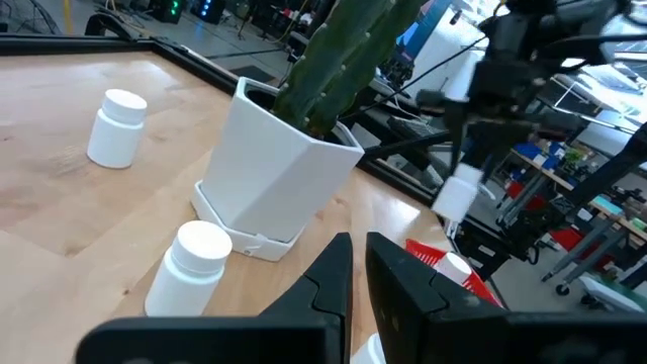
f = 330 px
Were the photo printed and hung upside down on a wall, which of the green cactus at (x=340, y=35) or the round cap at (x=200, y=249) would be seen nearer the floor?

the green cactus

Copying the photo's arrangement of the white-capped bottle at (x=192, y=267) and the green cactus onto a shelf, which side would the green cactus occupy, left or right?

right

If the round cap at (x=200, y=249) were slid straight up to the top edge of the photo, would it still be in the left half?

yes

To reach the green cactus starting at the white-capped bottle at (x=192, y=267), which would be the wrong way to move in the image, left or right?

left

